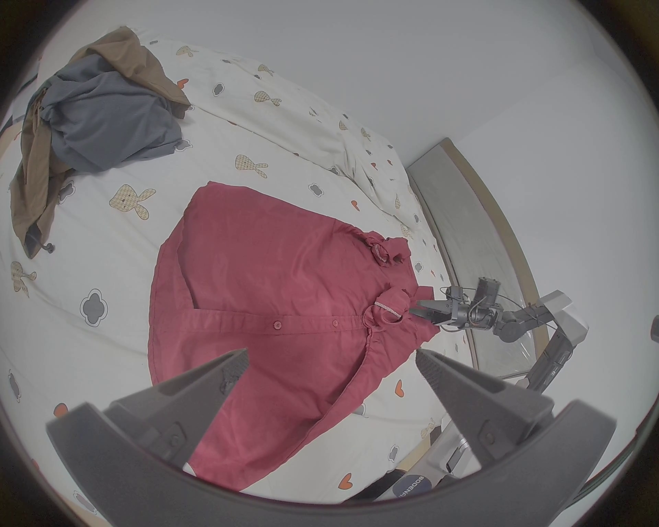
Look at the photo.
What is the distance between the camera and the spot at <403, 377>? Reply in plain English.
The distance from the camera to the spot at <403, 377> comes out to 37.5 centimeters.

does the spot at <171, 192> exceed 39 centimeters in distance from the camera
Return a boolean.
False

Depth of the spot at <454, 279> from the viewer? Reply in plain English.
The spot at <454, 279> is at a depth of 86.0 centimeters.

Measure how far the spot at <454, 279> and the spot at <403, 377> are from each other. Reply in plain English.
The spot at <403, 377> lies at a distance from the spot at <454, 279> of about 73.3 centimeters.

